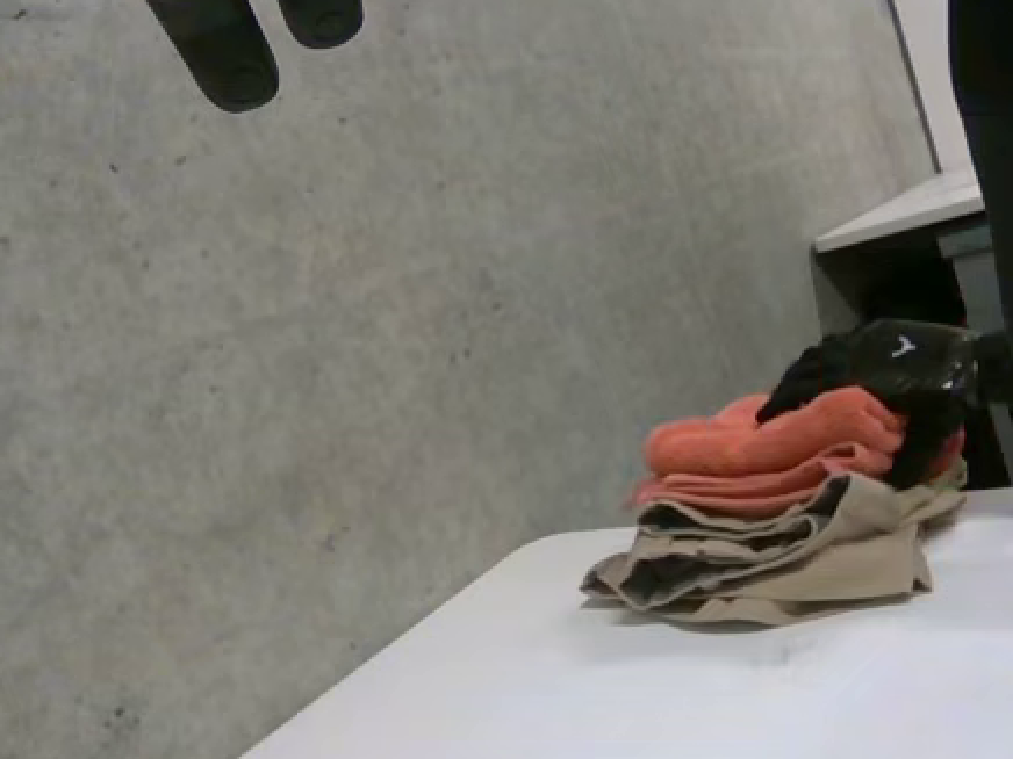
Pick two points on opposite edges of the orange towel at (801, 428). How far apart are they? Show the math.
True size ~ 19.3 cm
Endpoints: (647, 449), (898, 416)
Apparent size = sqrt((898 - 647)**2 + (449 - 416)**2) = 253 px
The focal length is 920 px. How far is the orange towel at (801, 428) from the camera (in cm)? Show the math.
Distance from the camera = focal length * true size / apparent size = 920 * 19.3 / 253 = 70.2 cm
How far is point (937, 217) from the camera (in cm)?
166.8
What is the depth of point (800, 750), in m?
0.457
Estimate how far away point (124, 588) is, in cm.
62.8
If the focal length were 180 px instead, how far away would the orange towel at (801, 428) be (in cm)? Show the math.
Distance from the camera = focal length * true size / apparent size = 180 * 19.3 / 253 = 13.7 cm
